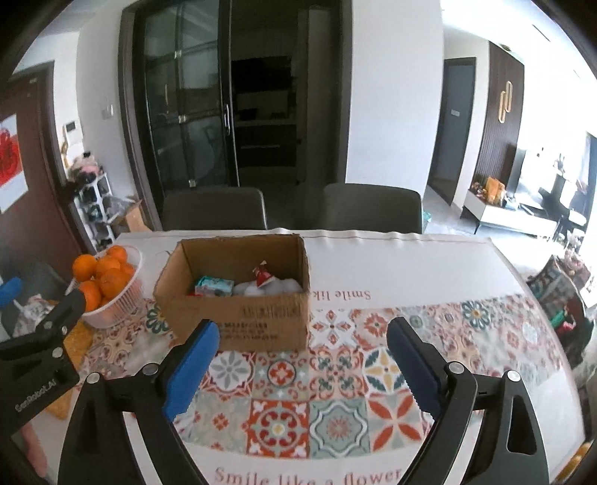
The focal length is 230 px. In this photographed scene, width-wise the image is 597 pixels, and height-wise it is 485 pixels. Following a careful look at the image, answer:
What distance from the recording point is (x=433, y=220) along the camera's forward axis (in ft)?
7.55

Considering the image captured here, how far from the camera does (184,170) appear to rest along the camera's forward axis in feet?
4.77

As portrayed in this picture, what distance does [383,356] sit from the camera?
0.37 meters

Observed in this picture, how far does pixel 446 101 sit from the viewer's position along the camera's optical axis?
2515mm

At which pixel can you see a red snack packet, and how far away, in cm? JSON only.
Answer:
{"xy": [262, 275], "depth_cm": 39.1}

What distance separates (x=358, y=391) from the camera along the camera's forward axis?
32.2 cm

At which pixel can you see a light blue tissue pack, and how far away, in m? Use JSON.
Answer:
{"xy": [213, 286], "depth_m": 0.402}

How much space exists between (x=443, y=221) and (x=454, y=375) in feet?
9.08

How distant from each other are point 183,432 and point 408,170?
1.65m

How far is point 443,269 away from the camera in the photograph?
54.9cm

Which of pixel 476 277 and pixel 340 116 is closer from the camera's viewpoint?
pixel 476 277

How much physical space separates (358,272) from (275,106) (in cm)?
310.6

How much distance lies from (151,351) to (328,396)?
1.137 feet

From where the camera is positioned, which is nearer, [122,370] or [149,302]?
[122,370]

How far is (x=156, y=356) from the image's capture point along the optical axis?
0.35 m

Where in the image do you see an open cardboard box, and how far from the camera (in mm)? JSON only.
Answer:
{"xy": [261, 325], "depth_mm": 322}

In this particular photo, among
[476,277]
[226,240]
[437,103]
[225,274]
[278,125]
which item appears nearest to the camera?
[226,240]

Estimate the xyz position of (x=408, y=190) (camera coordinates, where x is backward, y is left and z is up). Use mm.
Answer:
(-708, -367, 227)

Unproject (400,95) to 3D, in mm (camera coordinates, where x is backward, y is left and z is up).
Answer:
(-1022, -586, 958)

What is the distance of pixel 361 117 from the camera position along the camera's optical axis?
1139 mm
